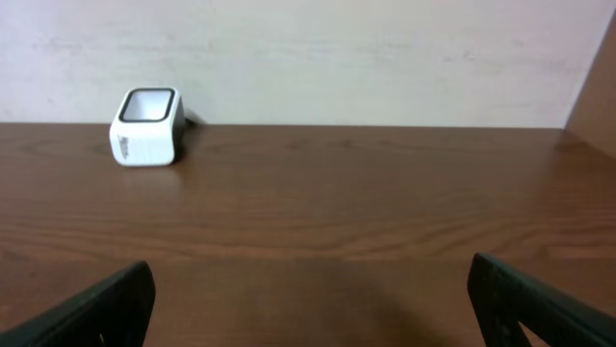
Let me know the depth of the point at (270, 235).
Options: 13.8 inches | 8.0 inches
13.8 inches
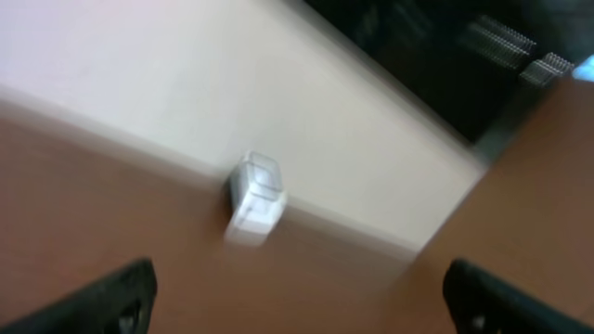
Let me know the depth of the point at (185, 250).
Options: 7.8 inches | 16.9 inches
16.9 inches
